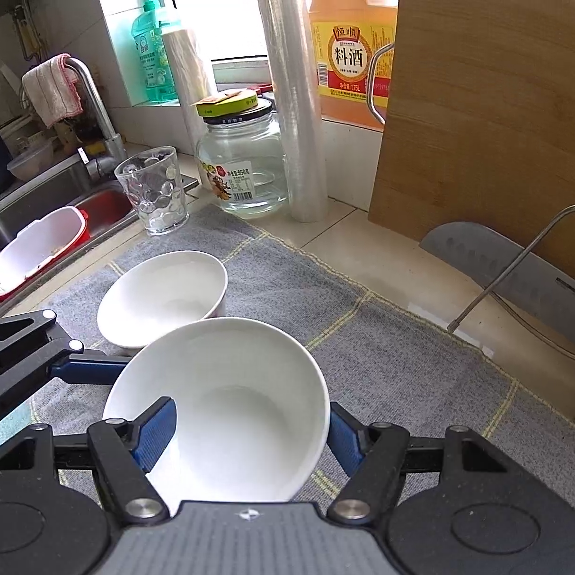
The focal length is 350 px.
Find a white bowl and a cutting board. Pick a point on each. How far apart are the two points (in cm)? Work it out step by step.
White bowl: pixel (170, 291), depth ≈ 30.9 cm
Cutting board: pixel (514, 110), depth ≈ 15.6 cm
Offset across the image ≈ 27.9 cm
Depth offset = 30.9 − 15.6 = 15.3 cm
Straight-line distance = √(offset across the image² + depth offset²) = √(27.9² + 15.3²) = 31.8 cm
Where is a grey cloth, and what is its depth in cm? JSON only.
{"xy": [391, 366], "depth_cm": 24.8}
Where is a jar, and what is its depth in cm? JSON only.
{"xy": [241, 156], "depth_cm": 36.6}
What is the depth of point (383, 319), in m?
0.277
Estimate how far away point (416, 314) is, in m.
0.277
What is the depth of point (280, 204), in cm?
41.3
